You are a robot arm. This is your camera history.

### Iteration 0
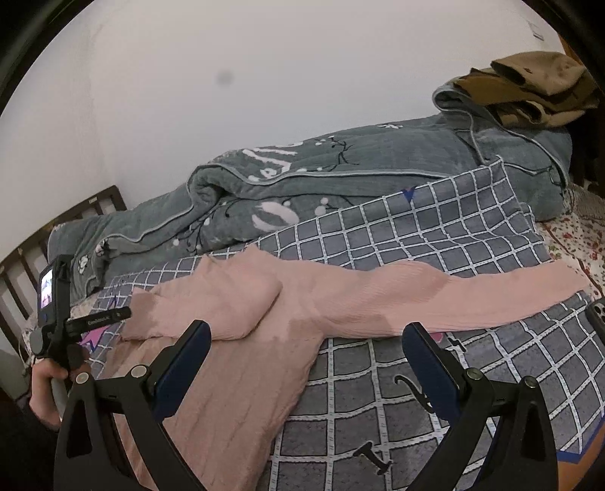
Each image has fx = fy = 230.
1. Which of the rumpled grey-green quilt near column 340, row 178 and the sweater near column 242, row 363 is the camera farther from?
rumpled grey-green quilt
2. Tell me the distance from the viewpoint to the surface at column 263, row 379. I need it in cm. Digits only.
20.1
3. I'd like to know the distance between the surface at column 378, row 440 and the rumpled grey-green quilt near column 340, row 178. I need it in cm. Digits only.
41.4
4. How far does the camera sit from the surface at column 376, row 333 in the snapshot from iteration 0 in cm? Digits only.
21.7

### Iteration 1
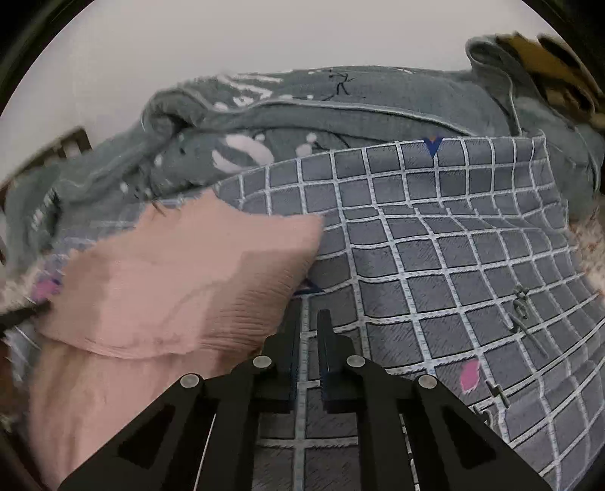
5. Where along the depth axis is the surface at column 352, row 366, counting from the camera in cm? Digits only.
7.3
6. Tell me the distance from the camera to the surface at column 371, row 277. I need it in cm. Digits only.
18.2

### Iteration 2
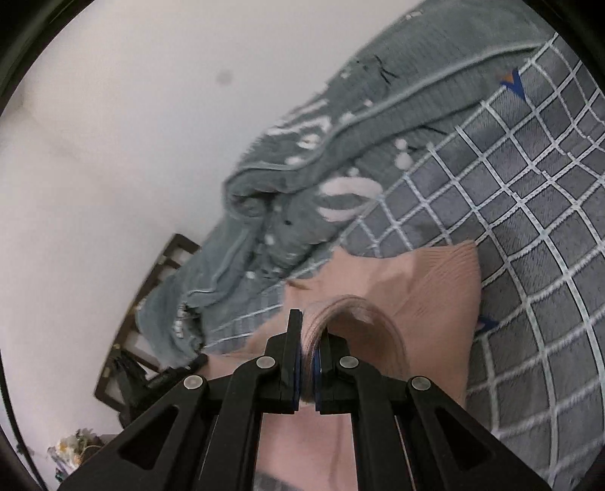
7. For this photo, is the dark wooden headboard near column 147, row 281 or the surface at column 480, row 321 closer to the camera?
surface at column 480, row 321
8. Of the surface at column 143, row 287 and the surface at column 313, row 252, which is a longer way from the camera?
surface at column 143, row 287
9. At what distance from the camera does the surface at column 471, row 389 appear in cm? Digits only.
11.0
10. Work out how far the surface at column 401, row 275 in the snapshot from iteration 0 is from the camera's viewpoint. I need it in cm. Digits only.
24.5
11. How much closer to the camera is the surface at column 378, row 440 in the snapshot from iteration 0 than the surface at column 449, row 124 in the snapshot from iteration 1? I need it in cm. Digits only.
11.0
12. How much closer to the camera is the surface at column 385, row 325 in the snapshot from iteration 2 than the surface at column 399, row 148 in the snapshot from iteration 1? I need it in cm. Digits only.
12.1
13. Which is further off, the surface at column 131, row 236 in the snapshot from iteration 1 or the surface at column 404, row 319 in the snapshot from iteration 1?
surface at column 131, row 236 in the snapshot from iteration 1
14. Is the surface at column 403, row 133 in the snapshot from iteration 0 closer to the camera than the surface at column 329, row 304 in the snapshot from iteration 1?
No.
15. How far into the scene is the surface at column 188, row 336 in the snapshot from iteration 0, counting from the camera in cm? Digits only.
8.8
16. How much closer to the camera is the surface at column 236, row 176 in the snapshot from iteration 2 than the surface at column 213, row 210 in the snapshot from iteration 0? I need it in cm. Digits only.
12.1
